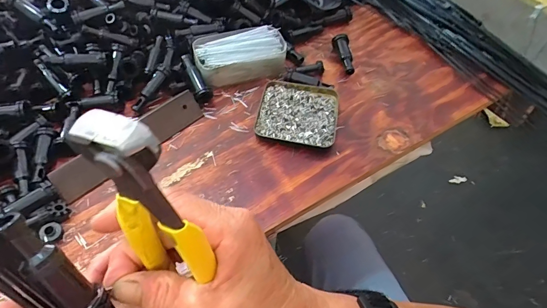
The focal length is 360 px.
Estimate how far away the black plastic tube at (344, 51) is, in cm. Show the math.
Endpoints: (339, 34), (348, 75)
Actual size ~ 5.9 cm
Apparent size = sqrt((348 - 339)**2 + (75 - 34)**2) = 42 px
Distance = focal length * actual size / apparent size = 360 * 5.9 / 42 = 50.6 cm
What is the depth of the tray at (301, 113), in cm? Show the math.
Endpoints: (259, 107), (337, 119)
Actual size ~ 9.8 cm
Apparent size = sqrt((337 - 259)**2 + (119 - 107)**2) = 79 px
Distance = focal length * actual size / apparent size = 360 * 9.8 / 79 = 44.7 cm
